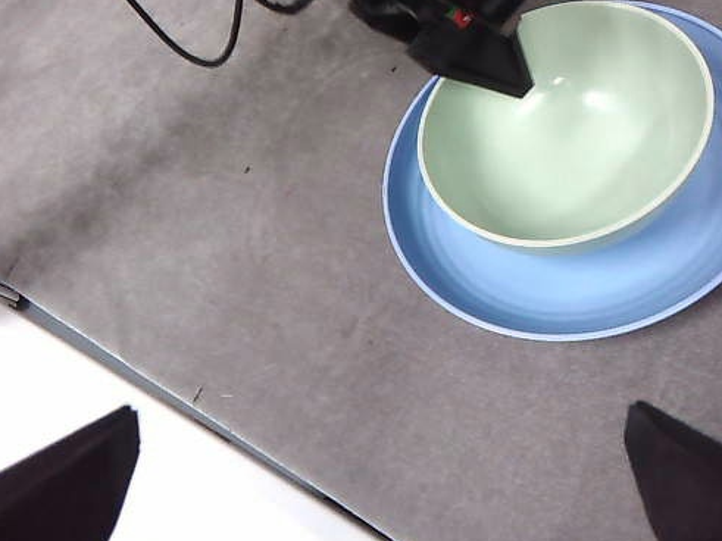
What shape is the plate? Round and shallow
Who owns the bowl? I can't tell from the photo who owns the bowl.
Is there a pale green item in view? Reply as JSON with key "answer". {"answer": "yes"}
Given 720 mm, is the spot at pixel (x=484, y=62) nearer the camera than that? Yep.
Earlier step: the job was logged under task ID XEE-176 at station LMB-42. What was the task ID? The task ID was XEE-176.
